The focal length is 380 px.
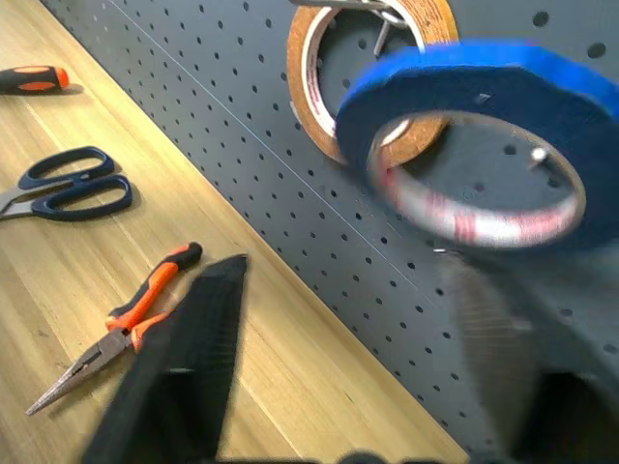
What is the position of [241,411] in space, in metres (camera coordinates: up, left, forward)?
(-0.124, 0.044, 0.261)

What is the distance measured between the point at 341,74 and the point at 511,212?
0.390ft

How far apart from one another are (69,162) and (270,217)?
19.7cm

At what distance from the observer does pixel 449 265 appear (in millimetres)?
97

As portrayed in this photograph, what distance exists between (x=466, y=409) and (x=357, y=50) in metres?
0.27

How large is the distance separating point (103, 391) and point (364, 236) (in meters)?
0.20

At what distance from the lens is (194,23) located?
1.017 ft

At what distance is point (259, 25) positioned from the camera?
0.26 m

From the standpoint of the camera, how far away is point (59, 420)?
0.745 feet

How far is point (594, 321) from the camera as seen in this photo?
19.3 cm

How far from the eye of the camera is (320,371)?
0.964 ft

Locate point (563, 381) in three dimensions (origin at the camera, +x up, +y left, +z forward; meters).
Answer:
(-0.025, -0.043, 0.063)

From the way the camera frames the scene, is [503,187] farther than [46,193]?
No

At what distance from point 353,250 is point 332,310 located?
7.5 cm

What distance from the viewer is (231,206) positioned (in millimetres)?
373

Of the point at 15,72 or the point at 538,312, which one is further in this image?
the point at 15,72

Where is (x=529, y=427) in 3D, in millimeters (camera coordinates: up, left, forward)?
(-35, -40, 67)

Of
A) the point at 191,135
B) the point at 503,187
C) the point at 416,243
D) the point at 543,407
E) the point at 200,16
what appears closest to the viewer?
the point at 543,407

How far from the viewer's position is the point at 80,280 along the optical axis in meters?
0.29

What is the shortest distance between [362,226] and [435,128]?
4.35 inches

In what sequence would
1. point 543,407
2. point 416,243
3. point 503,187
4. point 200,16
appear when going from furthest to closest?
point 200,16 > point 416,243 > point 503,187 > point 543,407

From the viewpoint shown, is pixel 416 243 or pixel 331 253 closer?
pixel 416 243

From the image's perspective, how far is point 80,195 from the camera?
330mm
